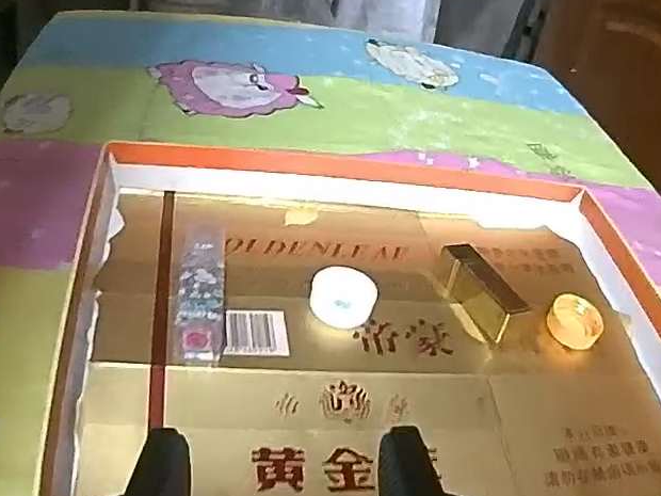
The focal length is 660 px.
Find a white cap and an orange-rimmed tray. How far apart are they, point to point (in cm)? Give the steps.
White cap: pixel (342, 294), depth ≈ 29.9 cm
Orange-rimmed tray: pixel (657, 320), depth ≈ 31.6 cm
Difference across the image ≈ 17.6 cm
Depth difference = 31.6 - 29.9 = 1.7 cm
Total distance = √(difference across the image² + depth difference²) = √(17.6² + 1.7²) = 17.7 cm
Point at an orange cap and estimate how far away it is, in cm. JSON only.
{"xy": [576, 320], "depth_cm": 31.9}
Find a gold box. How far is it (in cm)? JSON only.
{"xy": [481, 291], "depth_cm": 31.1}
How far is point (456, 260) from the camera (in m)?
0.33
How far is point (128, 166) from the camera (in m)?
0.35
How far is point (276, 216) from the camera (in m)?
0.36
